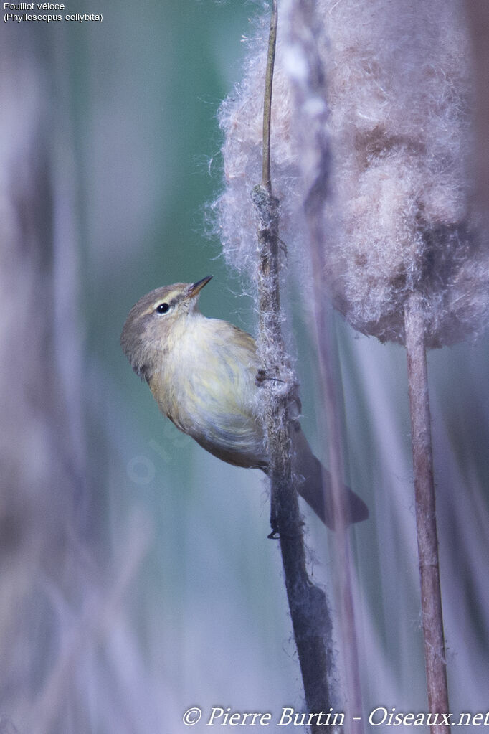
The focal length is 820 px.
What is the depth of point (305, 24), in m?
0.231
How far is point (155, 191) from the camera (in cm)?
25.1
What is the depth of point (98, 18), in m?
0.255
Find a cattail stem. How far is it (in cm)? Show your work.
Position in the image: (277, 442)
Opposite edges: (272, 15), (313, 730)
Span in the image = √((313 - 272)² + (730 - 15)²) = 716 px
Actual span ≈ 20.5 cm
Distance from the camera = focal length · actual span / span in the image = 820 · 20.5 / 716 = 23.5 cm
